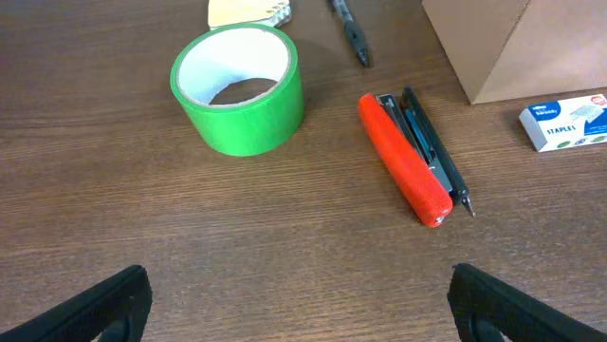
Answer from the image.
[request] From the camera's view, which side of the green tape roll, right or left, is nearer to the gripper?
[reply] right
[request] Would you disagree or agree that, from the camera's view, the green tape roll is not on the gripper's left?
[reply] disagree
